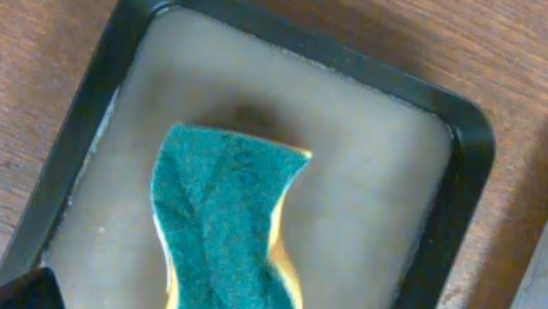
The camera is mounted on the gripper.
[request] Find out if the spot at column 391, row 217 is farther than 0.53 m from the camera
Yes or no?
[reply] no
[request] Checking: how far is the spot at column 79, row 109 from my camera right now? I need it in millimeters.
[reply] around 253 mm
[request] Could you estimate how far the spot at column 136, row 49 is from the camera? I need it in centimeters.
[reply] around 27.7 cm
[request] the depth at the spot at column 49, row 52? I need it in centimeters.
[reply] around 28.3 cm
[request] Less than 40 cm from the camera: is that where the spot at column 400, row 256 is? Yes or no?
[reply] yes
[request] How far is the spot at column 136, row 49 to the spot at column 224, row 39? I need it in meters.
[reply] around 0.044 m
